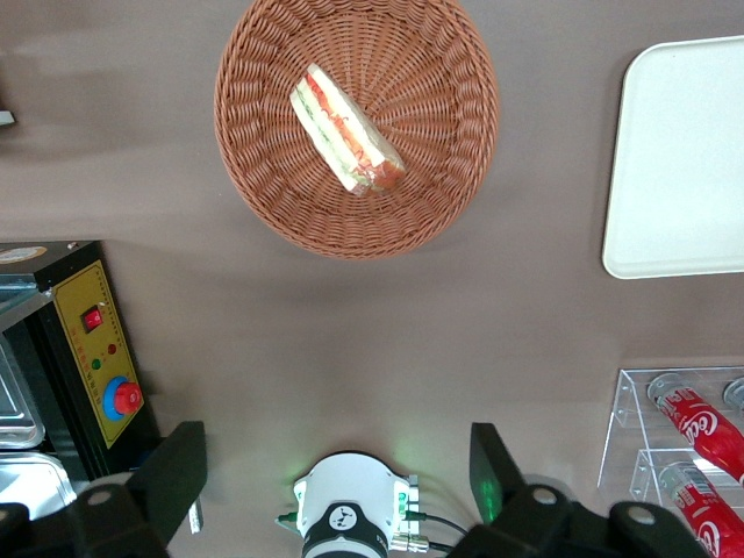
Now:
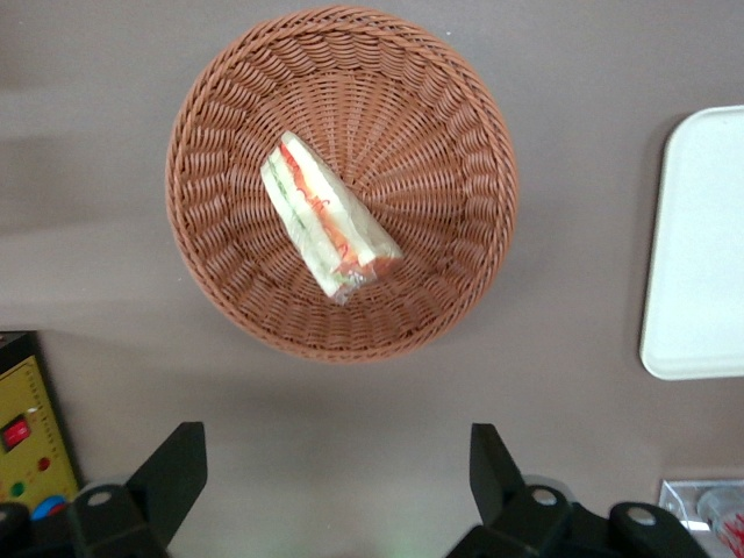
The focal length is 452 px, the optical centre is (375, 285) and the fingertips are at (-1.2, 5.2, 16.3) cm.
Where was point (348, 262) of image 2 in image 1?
[363, 163]
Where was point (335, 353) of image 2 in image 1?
[350, 251]
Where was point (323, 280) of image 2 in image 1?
[344, 178]
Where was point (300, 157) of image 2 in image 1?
[323, 84]
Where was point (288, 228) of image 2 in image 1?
[315, 141]
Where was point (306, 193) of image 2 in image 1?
[329, 112]
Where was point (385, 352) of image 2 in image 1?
[391, 250]
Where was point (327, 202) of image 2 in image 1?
[346, 119]
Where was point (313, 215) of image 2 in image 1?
[335, 129]
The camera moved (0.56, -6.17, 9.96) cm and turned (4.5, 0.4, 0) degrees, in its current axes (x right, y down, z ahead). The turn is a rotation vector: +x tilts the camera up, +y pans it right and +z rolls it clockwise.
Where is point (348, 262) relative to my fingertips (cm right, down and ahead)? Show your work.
In image 1: (363, 163)
Lens distortion: small
Corrected for the turn = (363, 163) rotated by (-4.5, -0.4, 0) degrees = (360, 200)
Disparity in y = 200 - 262 = -62 px
Pixels from centre = 200 - 285 = -85 px
Depth = (focal length · move down - pixels from centre · move ahead) / disparity = (452 · (-6.17) - (-85) · 9.96) / (-62) = (-2788.84 - (-846.6)) / (-62) = -1942.24 / (-62) = 31.3 cm
Right of the camera = (x - centre x) · depth / focal length = (348 - 375) · 31.3 / 452 = -1.9 cm
Down from the camera = (y - centre y) · depth / focal length = (262 - 285) · 31.3 / 452 = -1.6 cm
From the fingertips = (right, down, depth) - fingertips = (-1.9, -1.6, 31.3) - (-1.2, 5.2, 16.3) = (-0.7, -6.8, 15.0) cm
Would closing now pinch that exact spot? no
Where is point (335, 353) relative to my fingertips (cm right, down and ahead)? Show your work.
In image 1: (350, 251)
Lens distortion: small
Corrected for the turn = (350, 251) rotated by (-4.5, -0.4, 0) degrees = (347, 287)
Disparity in y = 287 - 353 = -66 px
Pixels from centre = 287 - 285 = 2 px
Depth = (focal length · move down - pixels from centre · move ahead) / disparity = (452 · (-6.17) - 2 · 9.96) / (-66) = (-2788.84 - 19.92) / (-66) = -2808.76 / (-66) = 42.6 cm
Right of the camera = (x - centre x) · depth / focal length = (335 - 375) · 42.6 / 452 = -3.8 cm
Down from the camera = (y - centre y) · depth / focal length = (353 - 285) · 42.6 / 452 = 6.4 cm
From the fingertips = (right, down, depth) - fingertips = (-3.8, 6.4, 42.6) - (-1.2, 5.2, 16.3) = (-2.6, 1.2, 26.3) cm
Would closing now pinch that exact spot? no
